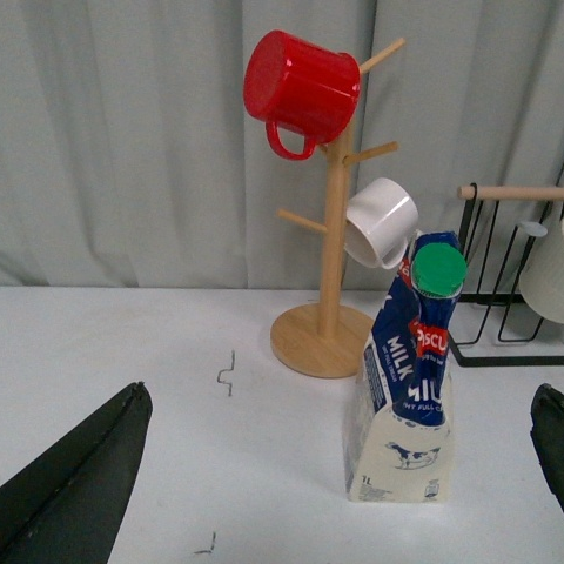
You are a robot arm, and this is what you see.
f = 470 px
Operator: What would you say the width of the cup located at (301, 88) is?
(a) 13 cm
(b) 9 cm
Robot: b
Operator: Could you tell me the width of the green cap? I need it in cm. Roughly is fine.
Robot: 3 cm.
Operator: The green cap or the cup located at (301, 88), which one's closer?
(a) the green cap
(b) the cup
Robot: a
